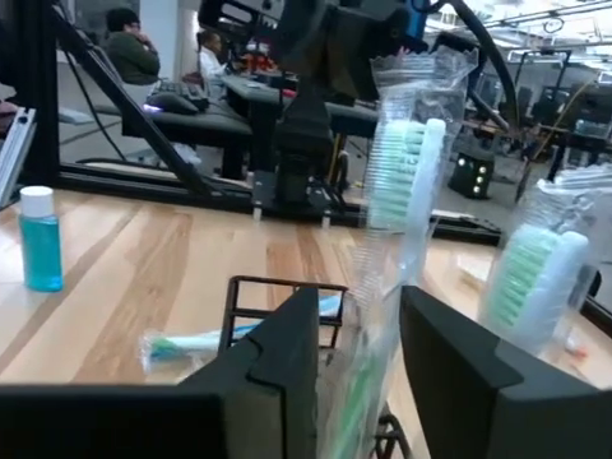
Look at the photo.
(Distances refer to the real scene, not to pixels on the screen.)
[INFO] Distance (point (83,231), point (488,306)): 49.6 cm.
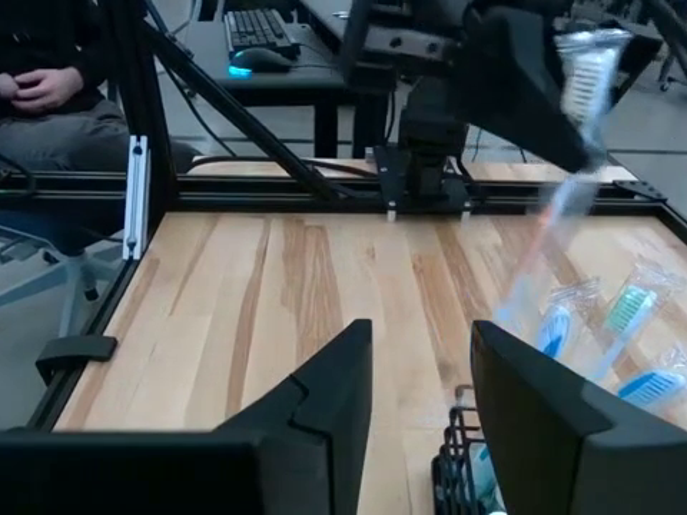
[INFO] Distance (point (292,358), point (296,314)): 6.0 cm.
